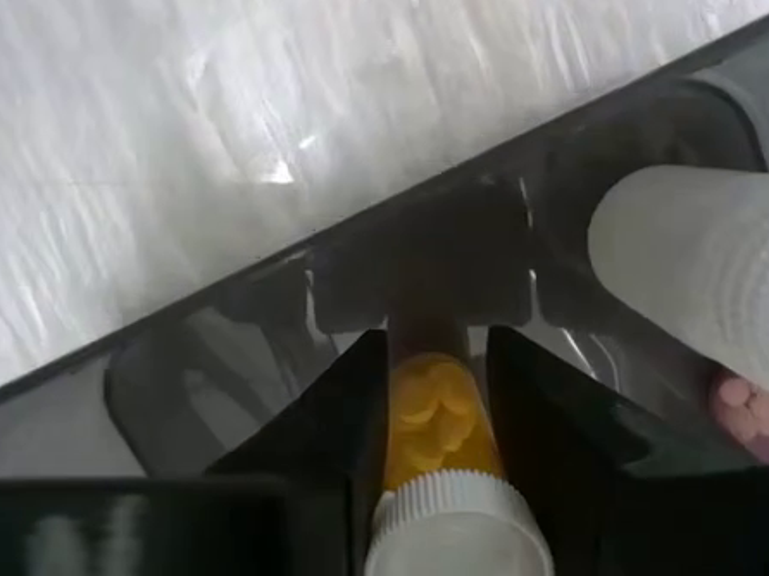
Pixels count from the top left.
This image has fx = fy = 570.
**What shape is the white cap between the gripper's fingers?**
It is round, with ridges around its side.

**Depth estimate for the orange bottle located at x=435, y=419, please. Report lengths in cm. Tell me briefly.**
Depth: 8.7 centimetres.

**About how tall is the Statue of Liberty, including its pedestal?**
About 93 meters

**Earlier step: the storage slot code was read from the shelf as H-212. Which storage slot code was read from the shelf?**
H-212

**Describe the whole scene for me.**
A black gripper is around a see-through orange bottle with a white ridged cap, above a dark grey tray with molded sections. A white rounded object is at the right, with some small pink pieces partly visible below it. A pale, shiny, streaky surface fills the area beyond the tray.

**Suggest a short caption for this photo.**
Gripper around a bottle over a grey tray

